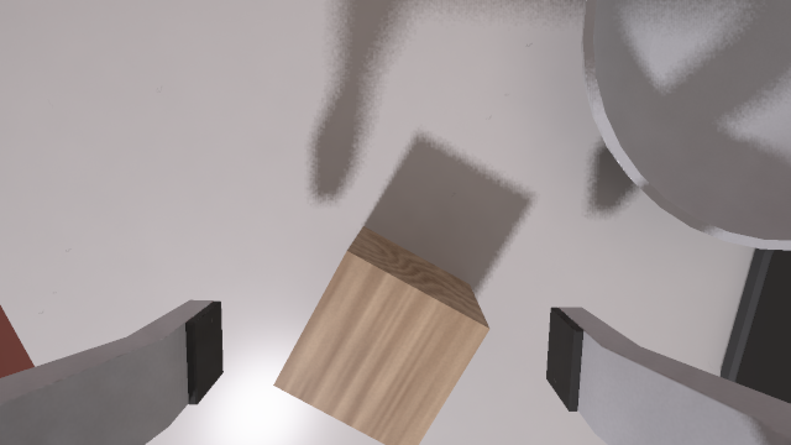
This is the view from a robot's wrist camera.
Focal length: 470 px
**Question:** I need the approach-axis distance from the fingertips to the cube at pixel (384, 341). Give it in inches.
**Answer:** 0.4 inches

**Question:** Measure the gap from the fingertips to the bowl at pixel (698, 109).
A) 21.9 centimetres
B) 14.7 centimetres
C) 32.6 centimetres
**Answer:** B) 14.7 centimetres

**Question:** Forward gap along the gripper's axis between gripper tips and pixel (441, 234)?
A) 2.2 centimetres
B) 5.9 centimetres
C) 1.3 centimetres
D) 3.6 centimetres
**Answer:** B) 5.9 centimetres

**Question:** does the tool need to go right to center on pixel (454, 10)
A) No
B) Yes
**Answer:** B) Yes

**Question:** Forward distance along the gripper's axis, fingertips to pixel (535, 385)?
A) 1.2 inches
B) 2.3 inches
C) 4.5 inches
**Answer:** B) 2.3 inches

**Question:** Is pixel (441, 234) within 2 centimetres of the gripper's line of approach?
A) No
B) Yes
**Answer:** A) No

